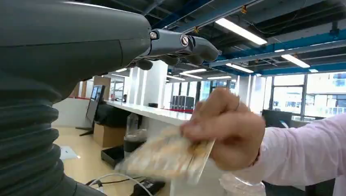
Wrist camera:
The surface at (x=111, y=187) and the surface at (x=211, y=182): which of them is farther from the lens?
The surface at (x=111, y=187), it's more distant.

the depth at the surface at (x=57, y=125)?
It's roughly 130.8 cm from the lens.

